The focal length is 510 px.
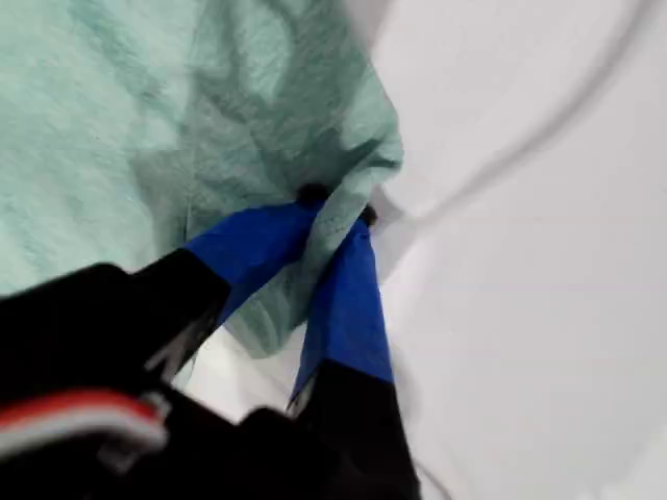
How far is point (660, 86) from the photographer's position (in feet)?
0.468

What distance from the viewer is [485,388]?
0.206 m

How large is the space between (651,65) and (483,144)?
0.048 meters

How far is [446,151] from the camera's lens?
6.41 inches

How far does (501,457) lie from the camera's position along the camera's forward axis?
0.731 feet

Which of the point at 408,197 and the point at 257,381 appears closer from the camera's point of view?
the point at 408,197

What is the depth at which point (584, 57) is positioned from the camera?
0.468ft

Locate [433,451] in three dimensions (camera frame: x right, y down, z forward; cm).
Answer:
(4.6, 9.1, 23.2)

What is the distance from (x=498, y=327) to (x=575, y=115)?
0.262 feet

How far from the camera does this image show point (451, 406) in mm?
216

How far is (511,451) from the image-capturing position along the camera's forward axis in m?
0.219

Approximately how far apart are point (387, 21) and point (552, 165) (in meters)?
0.066

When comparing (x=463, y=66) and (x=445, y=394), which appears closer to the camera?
(x=463, y=66)

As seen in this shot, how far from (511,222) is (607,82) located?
4.9cm

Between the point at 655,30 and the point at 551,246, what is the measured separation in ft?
0.222

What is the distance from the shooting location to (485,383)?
0.673ft

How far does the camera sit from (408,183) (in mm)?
171

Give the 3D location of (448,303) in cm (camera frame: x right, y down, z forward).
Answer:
(4.4, 2.0, 19.0)

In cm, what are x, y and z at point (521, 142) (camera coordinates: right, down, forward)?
(5.8, -3.3, 15.7)

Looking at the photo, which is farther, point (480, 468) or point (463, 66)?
point (480, 468)
